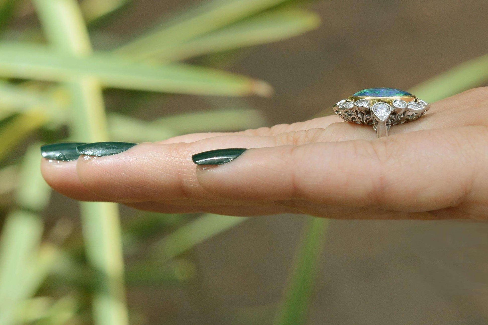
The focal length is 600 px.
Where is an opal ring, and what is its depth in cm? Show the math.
Pixel: (381, 108)
Endpoints: (334, 109), (430, 106)
Apparent size = sqrt((430 - 334)^2 + (109 - 106)^2) = 96 px
Physical size: about 2.2 cm
Distance from the camera = focal length * physical size / apparent size = 600 * 2.2 / 96 = 13.8 cm
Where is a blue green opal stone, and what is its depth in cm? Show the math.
Pixel: (382, 92)
Endpoints: (352, 94), (412, 95)
Apparent size = sqrt((412 - 352)^2 + (95 - 94)^2) = 60 px
Physical size: about 1.4 cm
Distance from the camera = focal length * physical size / apparent size = 600 * 1.4 / 60 = 14.0 cm
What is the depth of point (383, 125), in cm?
13.6
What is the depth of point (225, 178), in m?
0.120
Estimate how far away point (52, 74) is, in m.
0.161
